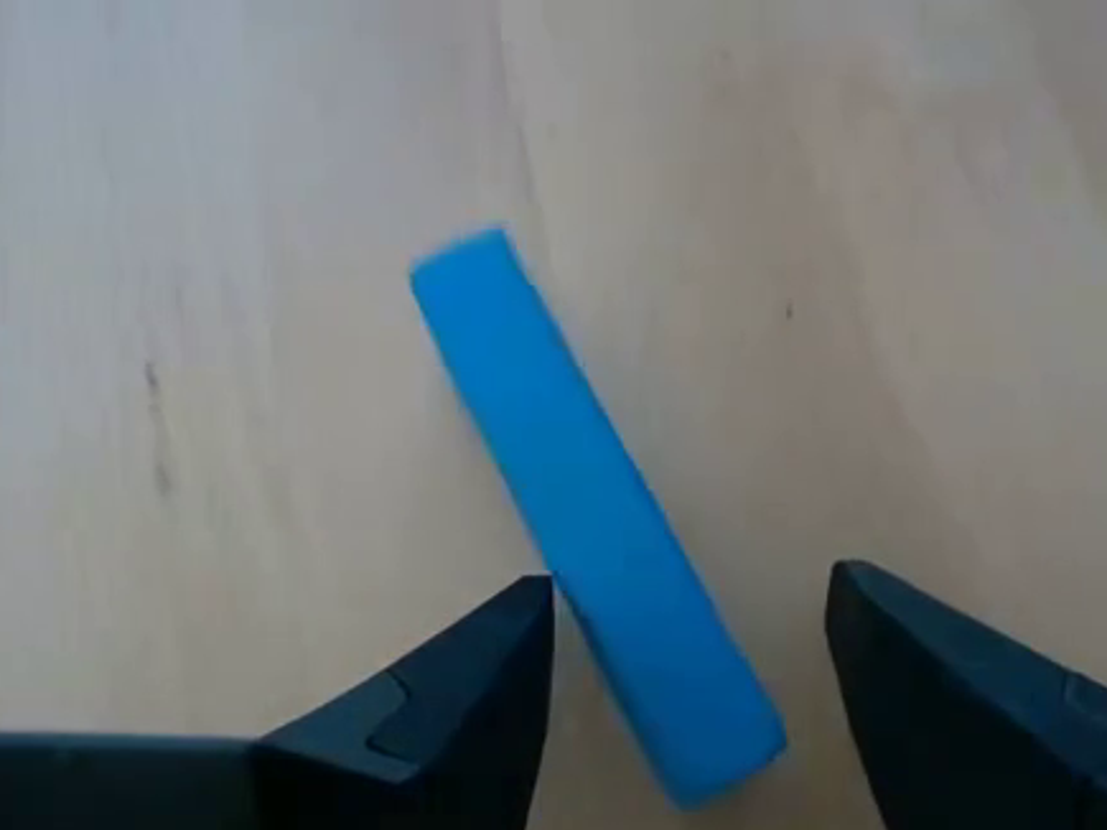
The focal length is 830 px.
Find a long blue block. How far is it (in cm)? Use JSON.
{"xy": [693, 698], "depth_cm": 9.3}
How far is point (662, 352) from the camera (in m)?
0.13
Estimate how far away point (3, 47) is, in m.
0.15
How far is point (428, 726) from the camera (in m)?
0.06
